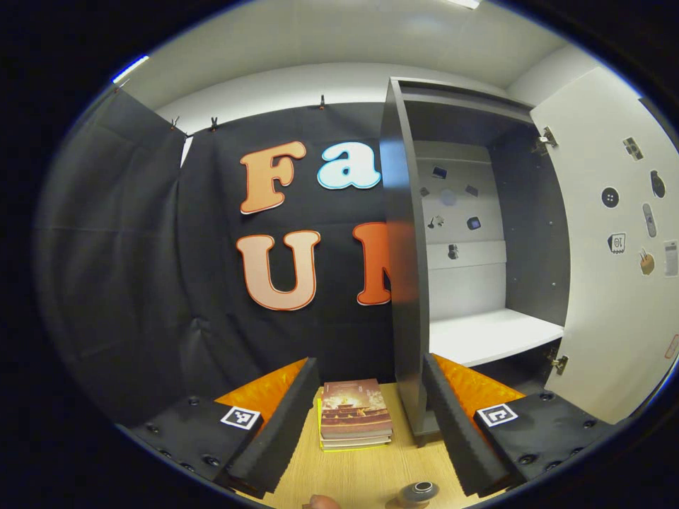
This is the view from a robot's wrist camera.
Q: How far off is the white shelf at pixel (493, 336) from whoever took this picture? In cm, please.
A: It's 10.0 cm away.
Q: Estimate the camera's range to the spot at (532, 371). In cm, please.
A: It's 9.6 cm away.
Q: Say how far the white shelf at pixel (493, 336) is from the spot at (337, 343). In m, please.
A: Around 0.138 m.
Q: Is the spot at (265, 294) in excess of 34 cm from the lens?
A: No
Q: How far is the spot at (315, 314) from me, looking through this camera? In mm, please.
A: I'd say 199 mm.
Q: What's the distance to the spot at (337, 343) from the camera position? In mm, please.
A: That's 196 mm.
